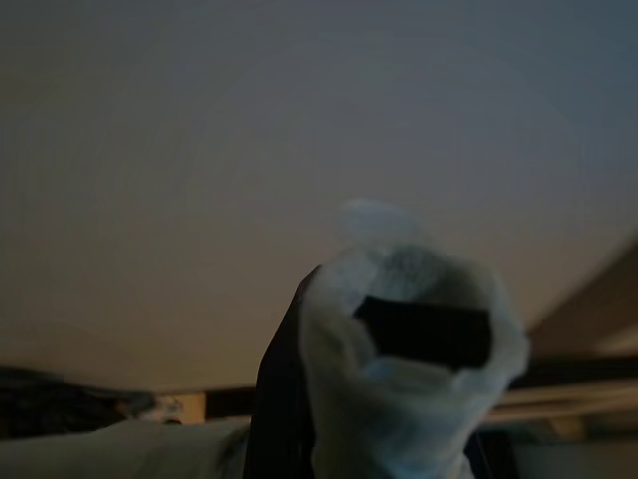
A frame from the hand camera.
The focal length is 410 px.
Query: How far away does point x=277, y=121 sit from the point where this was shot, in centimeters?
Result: 24.3
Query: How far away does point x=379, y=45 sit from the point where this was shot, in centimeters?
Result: 20.6
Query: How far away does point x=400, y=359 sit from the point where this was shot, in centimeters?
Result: 6.9
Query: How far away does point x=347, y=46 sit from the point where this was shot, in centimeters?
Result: 20.5
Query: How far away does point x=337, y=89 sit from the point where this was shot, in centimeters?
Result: 22.7
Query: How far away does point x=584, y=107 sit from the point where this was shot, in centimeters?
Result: 25.3
